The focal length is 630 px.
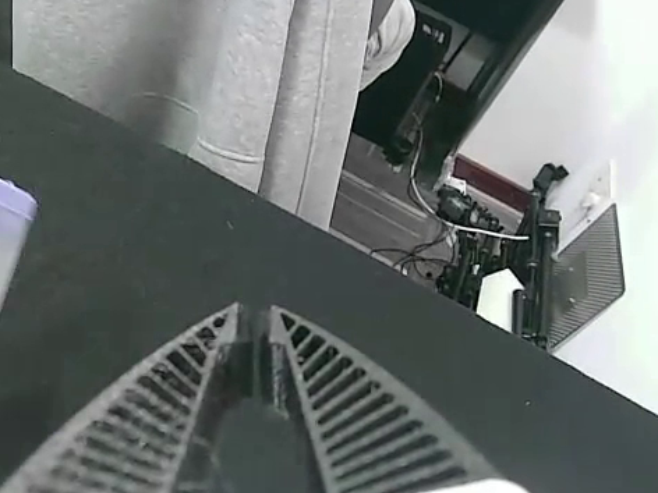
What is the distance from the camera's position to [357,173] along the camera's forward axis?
1634mm

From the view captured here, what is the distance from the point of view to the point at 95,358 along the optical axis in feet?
1.12

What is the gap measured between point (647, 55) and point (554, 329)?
24.27 inches

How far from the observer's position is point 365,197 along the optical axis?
1594 mm

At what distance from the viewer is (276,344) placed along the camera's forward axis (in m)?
0.12

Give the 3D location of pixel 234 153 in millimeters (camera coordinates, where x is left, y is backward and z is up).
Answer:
(95, -628, 93)

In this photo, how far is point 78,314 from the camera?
1.159 feet

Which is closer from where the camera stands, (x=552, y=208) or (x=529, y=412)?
(x=529, y=412)

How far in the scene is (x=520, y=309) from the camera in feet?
4.33

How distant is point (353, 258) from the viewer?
443 mm

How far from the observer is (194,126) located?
0.65 metres

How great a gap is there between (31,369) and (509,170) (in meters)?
1.66

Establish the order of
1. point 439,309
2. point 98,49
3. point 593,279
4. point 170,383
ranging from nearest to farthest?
point 170,383
point 439,309
point 98,49
point 593,279

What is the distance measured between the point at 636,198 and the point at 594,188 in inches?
7.56

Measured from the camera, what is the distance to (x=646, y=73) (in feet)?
4.43

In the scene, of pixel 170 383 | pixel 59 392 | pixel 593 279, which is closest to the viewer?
pixel 170 383

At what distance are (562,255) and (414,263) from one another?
326 mm

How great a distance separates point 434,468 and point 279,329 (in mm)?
40

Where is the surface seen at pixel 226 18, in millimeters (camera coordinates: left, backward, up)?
(94, -569, 210)

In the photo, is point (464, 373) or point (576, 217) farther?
point (576, 217)

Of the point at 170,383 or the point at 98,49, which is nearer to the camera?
the point at 170,383

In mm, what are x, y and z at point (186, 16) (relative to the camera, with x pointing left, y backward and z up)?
(135, -585, 219)

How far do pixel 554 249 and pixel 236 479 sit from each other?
4.218 ft
